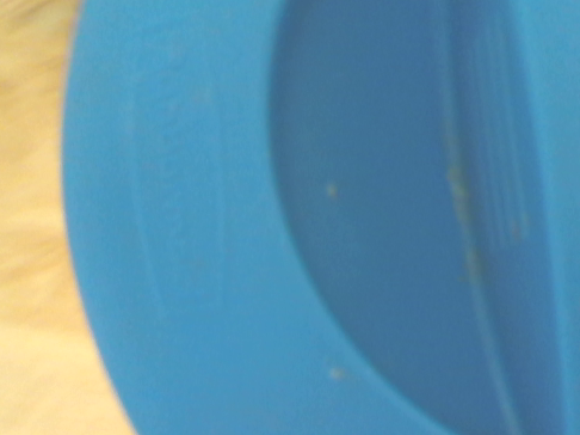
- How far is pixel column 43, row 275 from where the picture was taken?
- around 396 mm
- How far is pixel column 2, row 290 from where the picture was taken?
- around 397 mm
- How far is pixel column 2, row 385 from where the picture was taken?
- around 393 mm
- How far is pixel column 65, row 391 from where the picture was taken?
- around 392 mm
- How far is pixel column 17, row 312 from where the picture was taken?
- around 397 mm
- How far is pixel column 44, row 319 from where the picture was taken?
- around 395 mm
